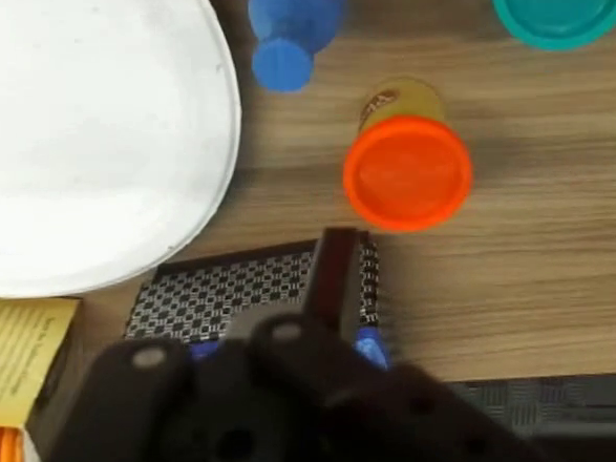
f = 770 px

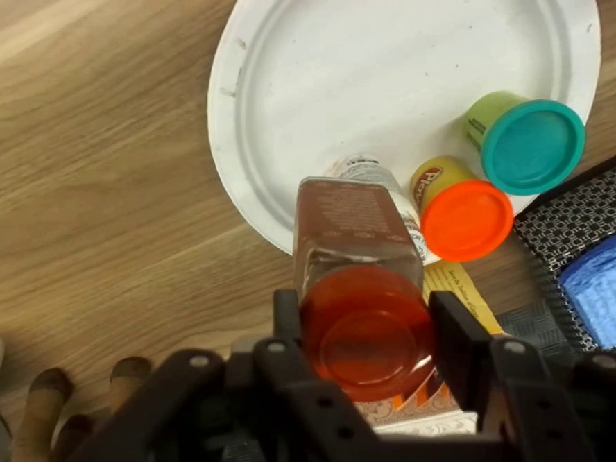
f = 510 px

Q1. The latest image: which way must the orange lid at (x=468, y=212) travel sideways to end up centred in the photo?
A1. left

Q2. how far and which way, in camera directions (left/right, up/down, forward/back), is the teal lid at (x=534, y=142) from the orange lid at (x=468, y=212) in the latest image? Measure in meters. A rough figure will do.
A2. right by 0.03; up by 0.04; back by 0.02

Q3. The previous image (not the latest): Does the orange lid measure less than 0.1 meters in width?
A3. Yes

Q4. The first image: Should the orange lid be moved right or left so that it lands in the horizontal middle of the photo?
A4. left

